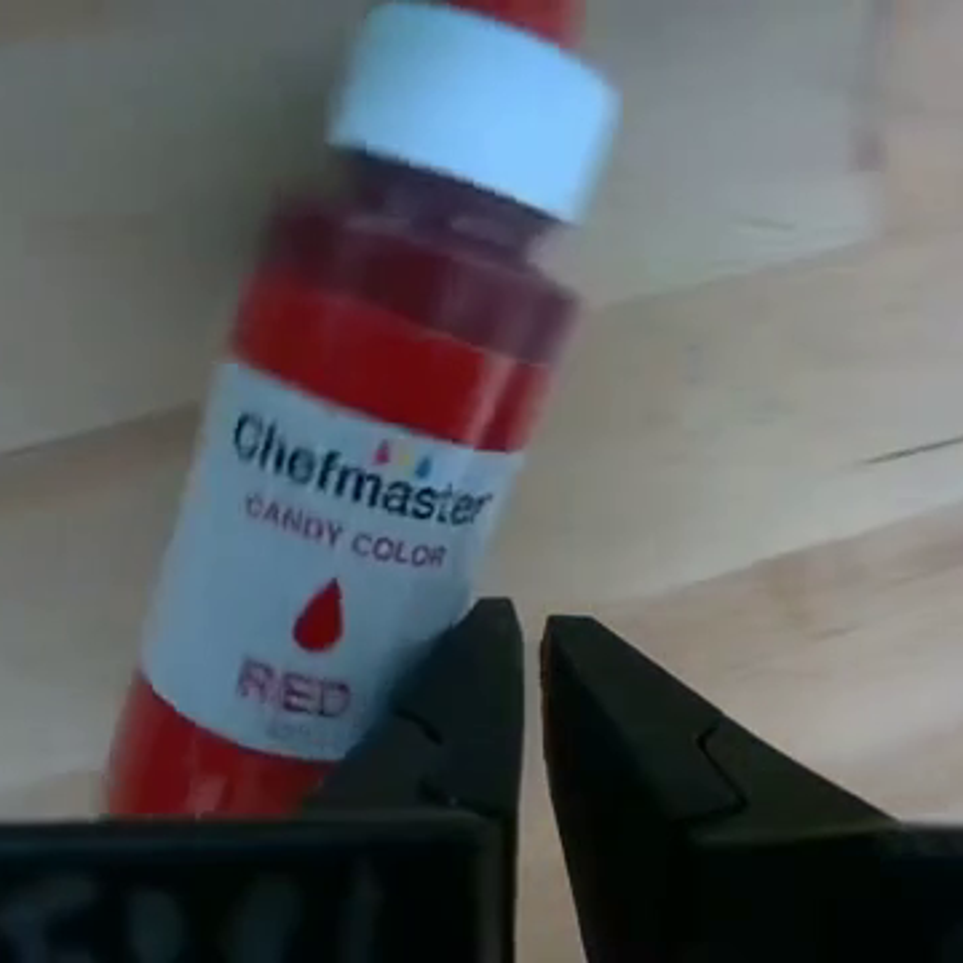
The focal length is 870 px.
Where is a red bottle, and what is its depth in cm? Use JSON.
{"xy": [402, 319], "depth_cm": 8.4}
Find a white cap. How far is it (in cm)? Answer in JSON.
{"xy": [472, 102], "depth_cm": 8.4}
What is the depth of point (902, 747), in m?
0.16
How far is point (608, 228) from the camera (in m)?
0.12
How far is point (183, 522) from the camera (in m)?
0.10
